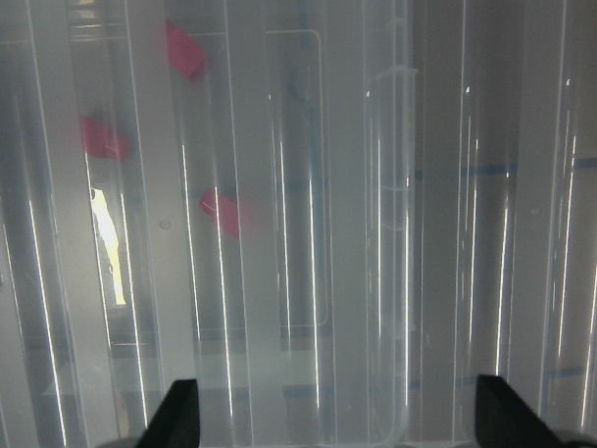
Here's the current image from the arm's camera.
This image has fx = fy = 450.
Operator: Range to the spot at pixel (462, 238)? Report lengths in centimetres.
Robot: 48.8 cm.
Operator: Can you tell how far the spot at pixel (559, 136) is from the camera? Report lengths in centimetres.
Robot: 46.8 cm.
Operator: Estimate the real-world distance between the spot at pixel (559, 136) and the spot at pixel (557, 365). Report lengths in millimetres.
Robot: 259 mm.
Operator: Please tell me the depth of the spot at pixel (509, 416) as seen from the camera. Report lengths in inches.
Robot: 4.8 in.
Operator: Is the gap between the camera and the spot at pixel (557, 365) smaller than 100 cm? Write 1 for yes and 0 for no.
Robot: 1
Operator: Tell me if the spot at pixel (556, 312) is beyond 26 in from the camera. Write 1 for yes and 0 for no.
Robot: 0
